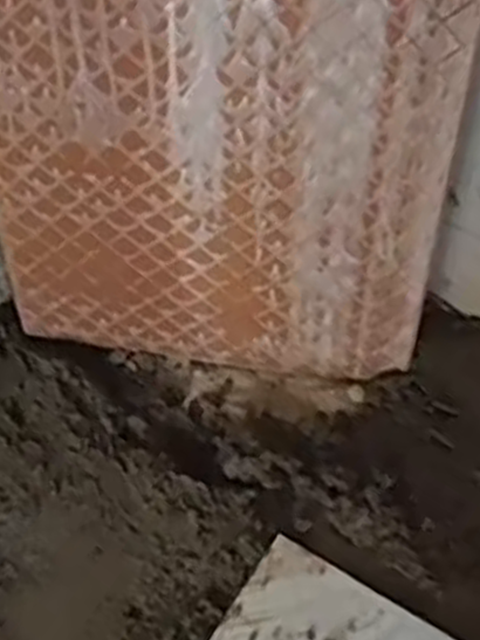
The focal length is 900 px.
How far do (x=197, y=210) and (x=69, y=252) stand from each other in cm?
12.6

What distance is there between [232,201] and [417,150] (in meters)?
0.142

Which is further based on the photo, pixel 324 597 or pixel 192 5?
pixel 324 597

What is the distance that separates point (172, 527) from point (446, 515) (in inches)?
8.07

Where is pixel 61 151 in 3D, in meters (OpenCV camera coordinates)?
(-0.129, -0.122, 0.646)

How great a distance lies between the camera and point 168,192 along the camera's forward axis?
25.88 inches

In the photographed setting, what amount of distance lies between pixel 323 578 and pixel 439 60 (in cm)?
36.6

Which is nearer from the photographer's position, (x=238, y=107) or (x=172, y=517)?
(x=238, y=107)

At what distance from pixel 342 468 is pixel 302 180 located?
0.747 feet

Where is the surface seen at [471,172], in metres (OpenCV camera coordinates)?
(0.170, -0.109, 0.656)

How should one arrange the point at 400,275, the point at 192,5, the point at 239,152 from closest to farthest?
the point at 192,5, the point at 239,152, the point at 400,275

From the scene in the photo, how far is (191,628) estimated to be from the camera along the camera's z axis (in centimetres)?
64.9

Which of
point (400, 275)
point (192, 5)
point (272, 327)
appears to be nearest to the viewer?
point (192, 5)

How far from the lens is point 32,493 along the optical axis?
71.7 centimetres

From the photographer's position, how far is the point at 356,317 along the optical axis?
0.716 metres

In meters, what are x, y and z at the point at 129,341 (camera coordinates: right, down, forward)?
(-0.097, 0.018, 0.796)

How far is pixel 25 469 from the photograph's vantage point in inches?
28.61

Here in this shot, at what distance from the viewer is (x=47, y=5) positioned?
1.827ft

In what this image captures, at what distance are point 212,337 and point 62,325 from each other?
0.441 feet

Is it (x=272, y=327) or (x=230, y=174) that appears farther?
(x=272, y=327)

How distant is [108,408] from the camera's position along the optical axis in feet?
2.480

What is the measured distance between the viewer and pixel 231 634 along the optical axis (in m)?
0.638

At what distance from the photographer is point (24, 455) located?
0.734 m
